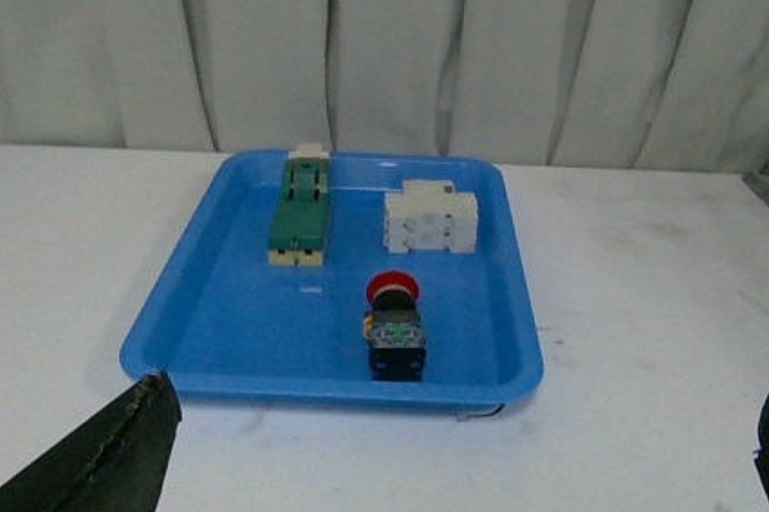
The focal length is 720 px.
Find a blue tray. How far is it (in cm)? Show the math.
Pixel: (212, 330)
Endpoints: (165, 267), (527, 289)
Size in the image = √((527 − 165)² + (289 − 267)²) = 363 px
Actual size ≈ 26.1 cm
Depth = focal length × actual size / size in the image = 720 × 26.1 / 363 = 51.8 cm
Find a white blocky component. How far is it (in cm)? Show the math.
Pixel: (428, 217)
Endpoints: (385, 217), (477, 217)
Size in the image = 477 − 385 = 92 px
Actual size ≈ 7.5 cm
Depth = focal length × actual size / size in the image = 720 × 7.5 / 92 = 58.7 cm
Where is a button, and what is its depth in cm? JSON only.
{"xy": [394, 321], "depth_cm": 47.2}
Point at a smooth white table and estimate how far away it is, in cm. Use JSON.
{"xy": [661, 419], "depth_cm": 45.5}
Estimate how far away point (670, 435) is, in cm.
44.5
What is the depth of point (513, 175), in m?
0.738
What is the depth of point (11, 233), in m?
0.610
